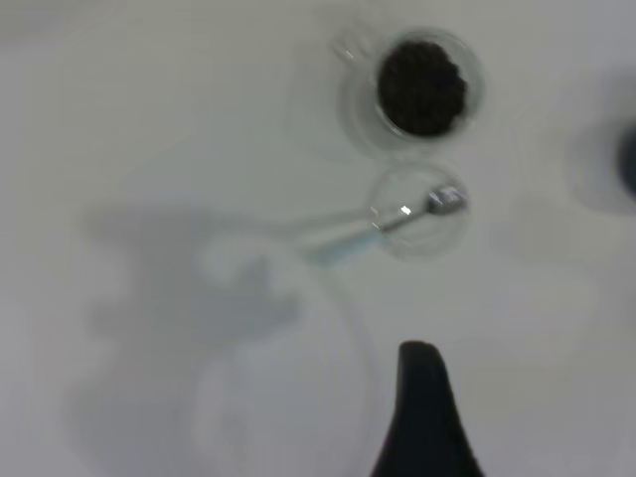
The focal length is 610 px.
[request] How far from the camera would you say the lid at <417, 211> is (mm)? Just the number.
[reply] 534
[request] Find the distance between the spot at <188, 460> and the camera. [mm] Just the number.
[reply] 504
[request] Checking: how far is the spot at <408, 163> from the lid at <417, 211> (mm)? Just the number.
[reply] 42
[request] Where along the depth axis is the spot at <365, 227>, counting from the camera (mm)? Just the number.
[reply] 527
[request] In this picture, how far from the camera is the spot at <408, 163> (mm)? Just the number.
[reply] 532
